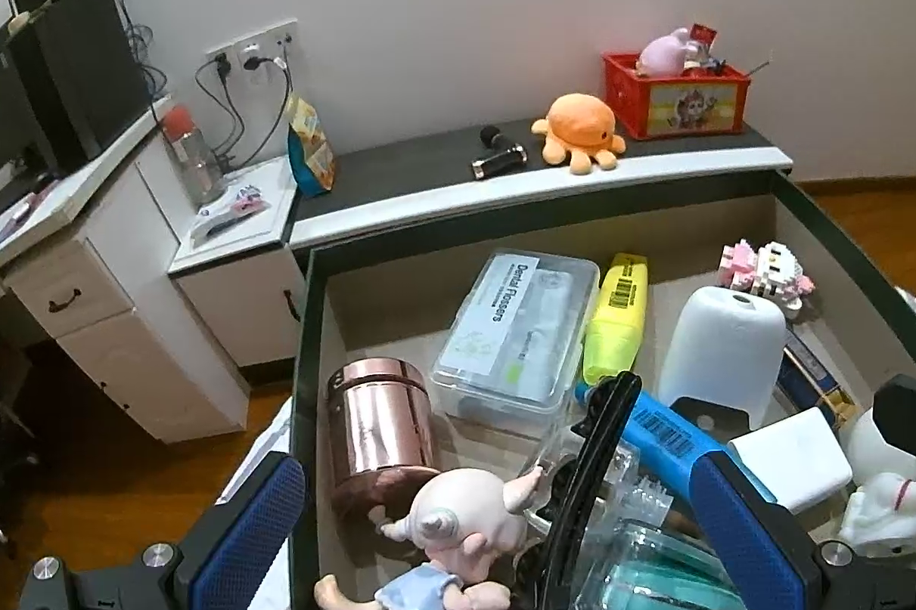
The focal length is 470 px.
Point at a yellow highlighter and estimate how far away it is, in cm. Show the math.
Location: (615, 329)
Opposite edges: (591, 317), (643, 324)
Size in the image = √((643 - 591)² + (324 - 317)²) = 52 px
Physical size ≈ 2.5 cm
Depth = focal length · physical size / size in the image = 470 · 2.5 / 52 = 22.6 cm
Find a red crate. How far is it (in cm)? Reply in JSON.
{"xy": [653, 104], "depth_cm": 94.1}
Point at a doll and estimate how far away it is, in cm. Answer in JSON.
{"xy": [467, 517], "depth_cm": 13.8}
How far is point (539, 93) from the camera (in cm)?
109.8
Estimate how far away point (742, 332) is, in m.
0.17
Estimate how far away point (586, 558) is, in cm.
12.6
